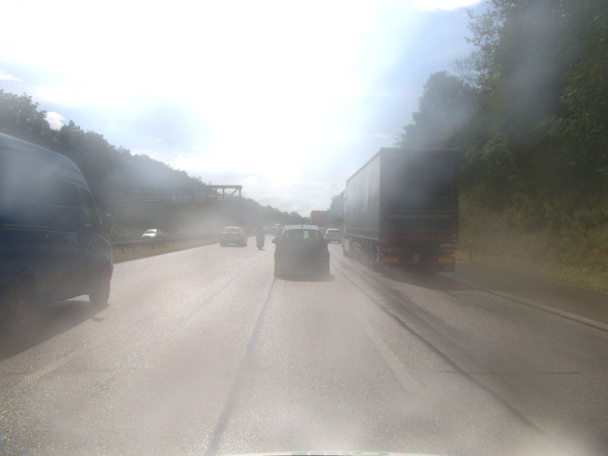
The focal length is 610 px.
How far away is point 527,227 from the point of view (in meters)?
32.5

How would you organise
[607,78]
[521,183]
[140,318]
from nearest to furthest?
[140,318] < [607,78] < [521,183]

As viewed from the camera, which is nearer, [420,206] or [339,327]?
[339,327]

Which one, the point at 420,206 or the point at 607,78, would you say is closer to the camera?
the point at 420,206

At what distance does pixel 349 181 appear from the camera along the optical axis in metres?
32.6

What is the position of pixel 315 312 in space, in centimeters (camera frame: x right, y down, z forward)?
(21, 144, 1102)

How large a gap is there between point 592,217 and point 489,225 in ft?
39.8

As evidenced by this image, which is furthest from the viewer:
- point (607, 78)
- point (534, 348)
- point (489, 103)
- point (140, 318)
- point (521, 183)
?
point (521, 183)

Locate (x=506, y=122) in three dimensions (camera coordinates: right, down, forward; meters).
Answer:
(11.74, -5.79, 35.41)

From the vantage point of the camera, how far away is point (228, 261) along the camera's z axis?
88.8ft

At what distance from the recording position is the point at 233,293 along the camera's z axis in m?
14.0

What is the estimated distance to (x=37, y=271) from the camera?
8.51 meters

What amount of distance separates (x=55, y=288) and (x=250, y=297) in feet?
15.9

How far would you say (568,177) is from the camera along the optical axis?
35.4m

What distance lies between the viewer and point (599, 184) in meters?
30.7

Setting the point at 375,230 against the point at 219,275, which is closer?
the point at 219,275

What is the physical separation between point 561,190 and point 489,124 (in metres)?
9.08

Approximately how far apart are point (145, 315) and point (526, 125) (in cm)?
3653

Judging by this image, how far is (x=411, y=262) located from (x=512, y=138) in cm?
2650

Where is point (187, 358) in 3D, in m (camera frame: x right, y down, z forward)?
(-1.37, 1.46, 7.22)

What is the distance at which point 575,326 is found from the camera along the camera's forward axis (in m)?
9.72

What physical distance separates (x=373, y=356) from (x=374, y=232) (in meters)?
14.2

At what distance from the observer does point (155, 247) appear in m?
36.6
